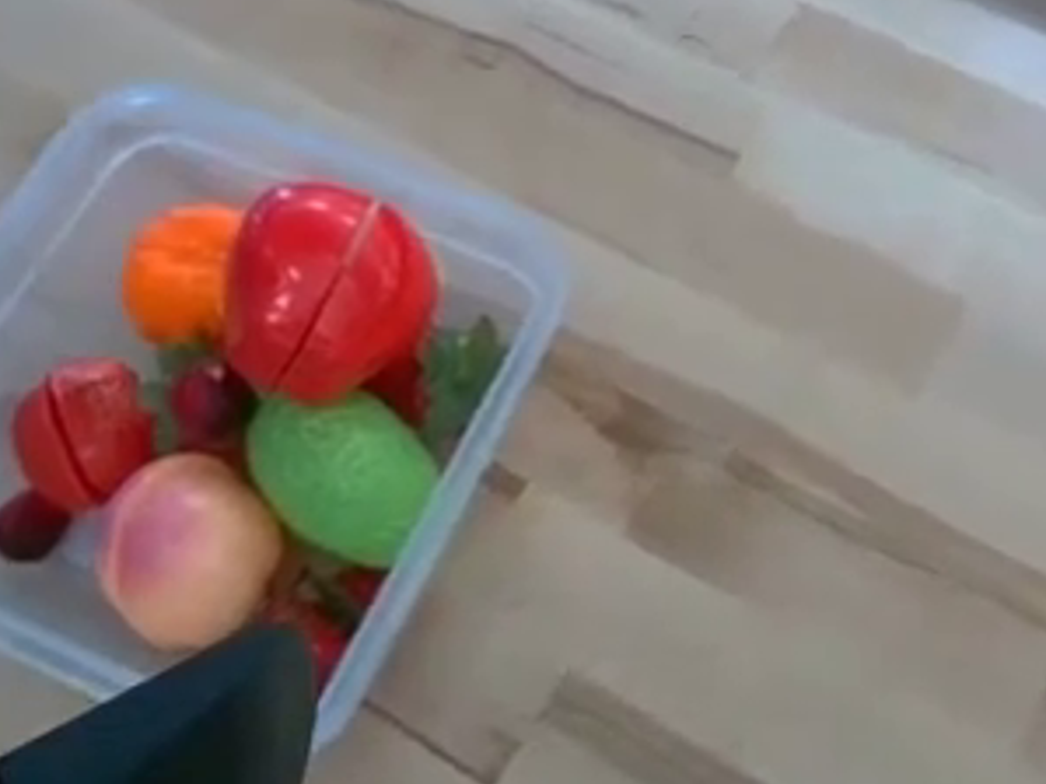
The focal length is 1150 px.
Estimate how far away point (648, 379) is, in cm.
38.5
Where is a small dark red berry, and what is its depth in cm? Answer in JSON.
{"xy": [33, 523], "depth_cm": 35.6}
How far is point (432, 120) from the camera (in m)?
0.426
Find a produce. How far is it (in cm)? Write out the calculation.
Position in the image: (194, 540)
Opposite edges: (124, 616), (247, 492)
Span in pixels = √((247 − 124)² + (616 − 492)²) = 175 px
Real span ≈ 4.9 cm
Depth = focal length × real span ÷ span in pixels = 1150 × 4.9 ÷ 175 = 32.2 cm
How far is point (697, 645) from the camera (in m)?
0.353
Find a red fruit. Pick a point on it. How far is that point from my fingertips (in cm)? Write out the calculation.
Where the fingertips would meet: pixel (734, 667), depth ≈ 10.9 cm
Red fruit: pixel (334, 278), depth ≈ 30.8 cm
Ahead = object depth − fingertip depth = 30.8 − 10.9 = 19.9 cm
Right of the fingertips ≈ -8.9 cm
Down from the fingertips ≈ -7.1 cm
Distance = √(ahead² + right² + down²) = √(19.9² + (-8.9)² + (-7.1)²) = 22.9 cm
